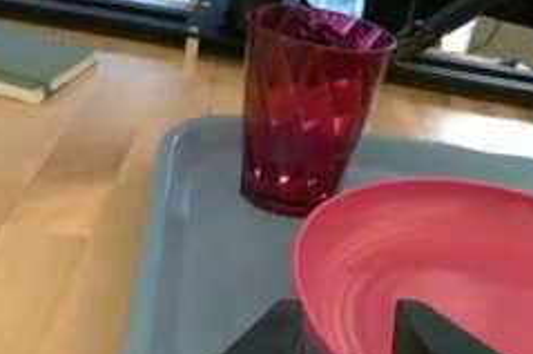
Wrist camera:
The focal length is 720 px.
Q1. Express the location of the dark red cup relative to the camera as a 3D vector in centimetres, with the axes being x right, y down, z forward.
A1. 2.3, -8.5, 40.1

